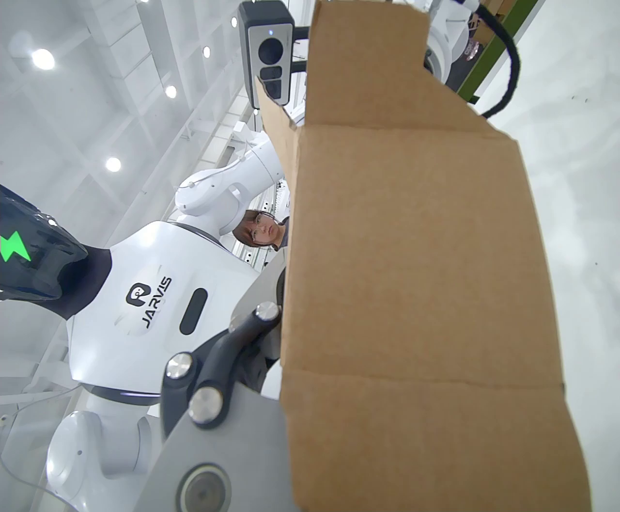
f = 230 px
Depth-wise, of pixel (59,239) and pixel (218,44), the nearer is pixel (59,239).
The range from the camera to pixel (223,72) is 5.6 metres.
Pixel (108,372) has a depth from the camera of 0.3 metres.
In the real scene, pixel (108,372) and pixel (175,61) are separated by 5.7 metres, point to point.
